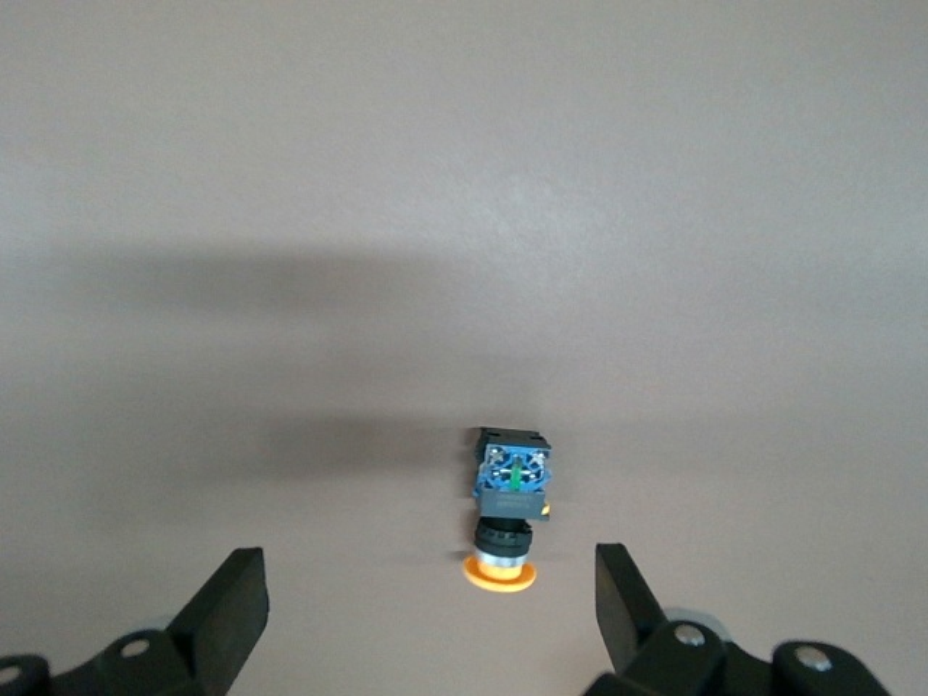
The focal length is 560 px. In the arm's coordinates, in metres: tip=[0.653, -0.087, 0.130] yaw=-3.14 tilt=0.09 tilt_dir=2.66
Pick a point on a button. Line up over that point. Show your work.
Button: pixel (508, 509)
Spot straight below the gripper: (423, 426)
Gap right in the picture ≈ 0.039 m
Gap up in the picture ≈ -0.035 m
Picture right, in the arm's axes = (cos(yaw), sin(yaw)) = (cos(-3.14), sin(-3.14)) = (-1.000, -0.002)
Picture up, in the arm's axes = (-sin(yaw), cos(yaw)) = (0.002, -1.000)
Move = gap right × picture right + gap up × picture up = 0.039 × (-1.000, -0.002) + (-0.035) × (0.002, -1.000) = (-0.039, 0.035) m
Target = tip + move = (0.653, -0.087) + (-0.039, 0.035) = (0.614, -0.052) m
Length of the move = √((-0.039)² + 0.035²) = 0.052 m
Lined up before moving (within 0.02 m)? 0.052 ≥ 0.02, so no
